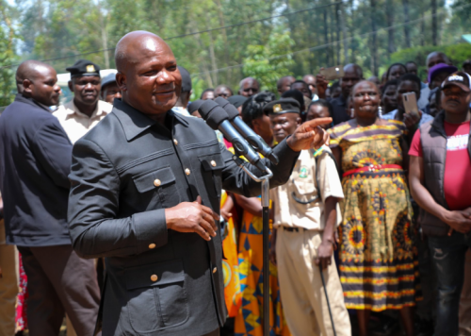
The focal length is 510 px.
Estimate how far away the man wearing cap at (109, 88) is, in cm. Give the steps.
Opposite edges: (105, 75), (113, 103)
Actual span across the view: about 32.6 cm
Span in pixels = sqrt((113 - 105)^2 + (103 - 75)^2) = 29 px
Depth = focal length * actual span / span in pixels = 510 * 32.6 / 29 = 573.3 cm
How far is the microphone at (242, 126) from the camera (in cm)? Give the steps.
Opposite edges: (217, 97), (276, 164)
Actual span across the view: about 39.8 cm
Span in pixels = sqrt((276 - 217)^2 + (164 - 97)^2) = 89 px
Depth = focal length * actual span / span in pixels = 510 * 39.8 / 89 = 228.1 cm
